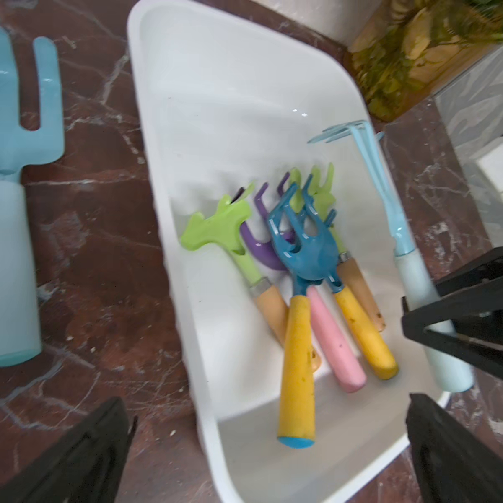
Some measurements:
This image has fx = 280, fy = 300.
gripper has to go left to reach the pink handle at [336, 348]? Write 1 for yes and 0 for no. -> 0
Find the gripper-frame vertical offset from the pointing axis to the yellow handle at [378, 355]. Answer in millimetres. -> Down 130 millimetres.
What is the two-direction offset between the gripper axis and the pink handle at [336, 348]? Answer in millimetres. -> Right 66 millimetres, down 108 millimetres.
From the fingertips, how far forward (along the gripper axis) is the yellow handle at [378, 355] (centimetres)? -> 14.8 centimetres.
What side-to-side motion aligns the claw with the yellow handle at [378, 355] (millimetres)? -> Right 114 millimetres.
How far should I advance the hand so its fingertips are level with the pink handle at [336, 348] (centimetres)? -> 13.5 centimetres.
